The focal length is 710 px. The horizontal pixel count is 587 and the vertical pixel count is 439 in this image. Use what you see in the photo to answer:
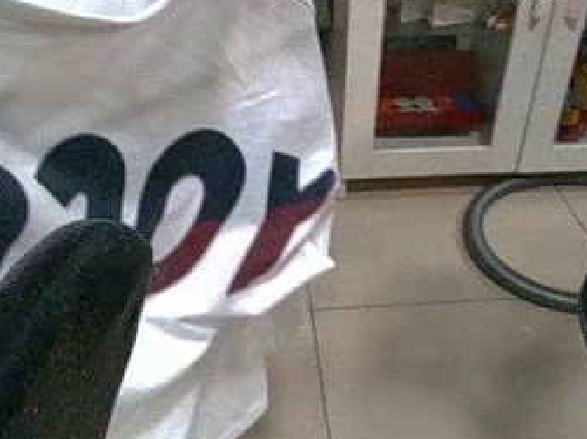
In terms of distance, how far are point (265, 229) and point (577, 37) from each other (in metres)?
0.887

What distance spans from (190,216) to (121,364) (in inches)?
12.18

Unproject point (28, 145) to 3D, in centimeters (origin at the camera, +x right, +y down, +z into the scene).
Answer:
(-11.3, -3.2, 30.4)

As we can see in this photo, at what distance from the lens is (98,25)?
0.937 feet

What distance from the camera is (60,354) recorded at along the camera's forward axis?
0.242ft

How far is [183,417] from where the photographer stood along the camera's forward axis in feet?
1.539

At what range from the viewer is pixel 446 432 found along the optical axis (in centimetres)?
90.3

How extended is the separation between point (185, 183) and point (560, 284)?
2.902ft

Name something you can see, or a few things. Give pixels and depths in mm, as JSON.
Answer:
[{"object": "white printed shirt", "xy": [21, 128], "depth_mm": 298}]

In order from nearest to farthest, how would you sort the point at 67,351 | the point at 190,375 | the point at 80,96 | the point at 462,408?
the point at 67,351
the point at 80,96
the point at 190,375
the point at 462,408

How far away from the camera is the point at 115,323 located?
0.090 meters

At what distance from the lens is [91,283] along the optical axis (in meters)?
0.085

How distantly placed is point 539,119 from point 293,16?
938 millimetres

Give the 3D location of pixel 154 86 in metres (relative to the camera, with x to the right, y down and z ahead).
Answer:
(-0.066, -0.063, 0.337)

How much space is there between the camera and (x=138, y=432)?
45.2 cm

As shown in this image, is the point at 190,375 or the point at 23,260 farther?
the point at 190,375

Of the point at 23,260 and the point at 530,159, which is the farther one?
the point at 530,159

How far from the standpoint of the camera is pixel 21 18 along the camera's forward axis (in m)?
0.263
